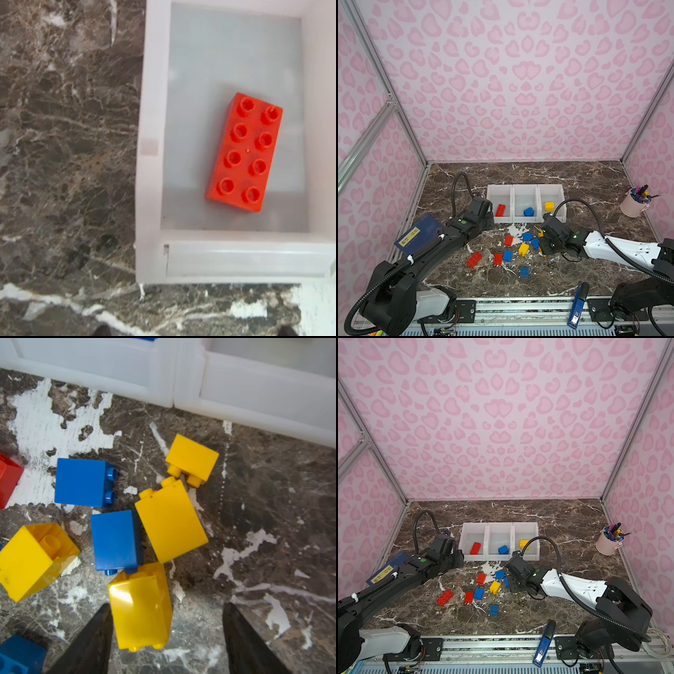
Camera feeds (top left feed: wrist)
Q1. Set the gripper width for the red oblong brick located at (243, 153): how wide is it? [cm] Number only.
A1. 3.3

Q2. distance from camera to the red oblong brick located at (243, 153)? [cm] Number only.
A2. 19.2

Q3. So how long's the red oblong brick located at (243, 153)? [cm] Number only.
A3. 6.4

